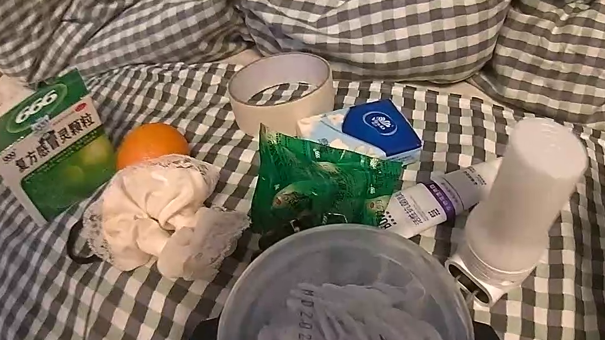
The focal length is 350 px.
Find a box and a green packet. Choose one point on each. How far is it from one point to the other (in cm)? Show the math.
Box: pixel (374, 129), depth: about 22.4 cm
Green packet: pixel (310, 185), depth: about 17.4 cm
Gap across the image: about 5.4 cm
Depth gap = 22.4 - 17.4 = 5.0 cm
Total distance = sqrt(gap across the image^2 + depth gap^2) = sqrt(5.4^2 + 5.0^2) = 7.4 cm
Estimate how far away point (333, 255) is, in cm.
8.6
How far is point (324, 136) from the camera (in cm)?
22.0
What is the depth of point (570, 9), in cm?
21.7
